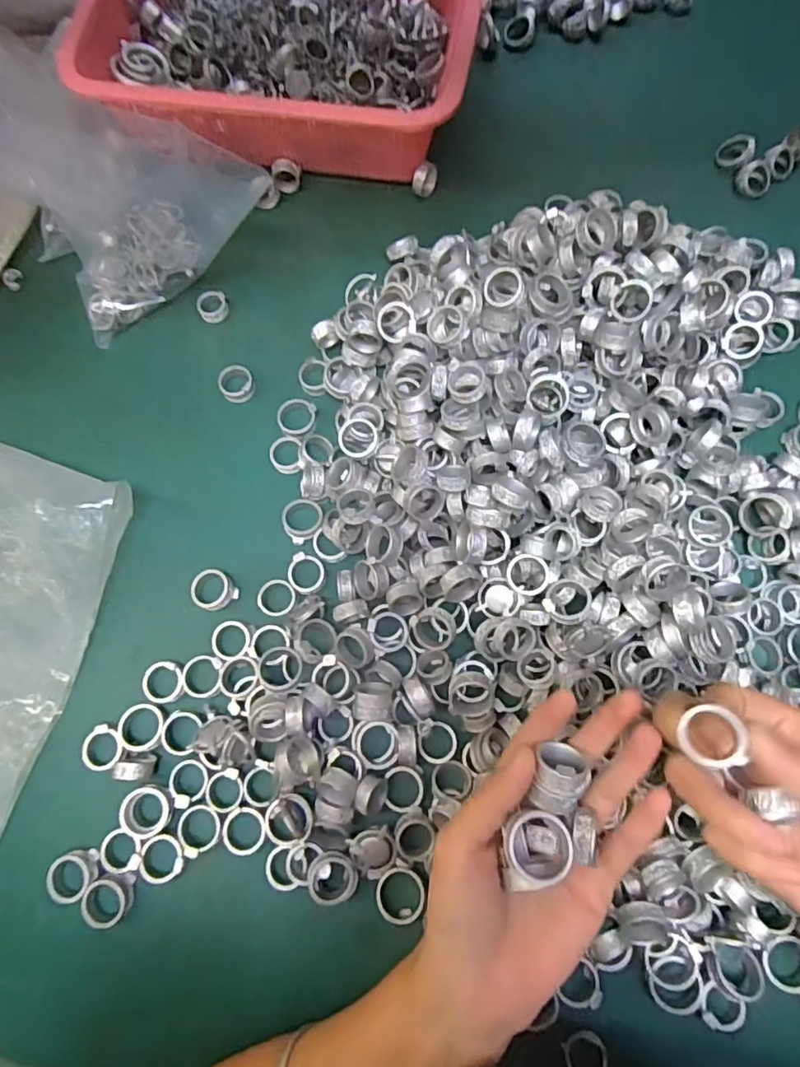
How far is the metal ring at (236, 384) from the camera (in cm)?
41.9
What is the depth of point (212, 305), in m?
0.44
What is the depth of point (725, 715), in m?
0.21
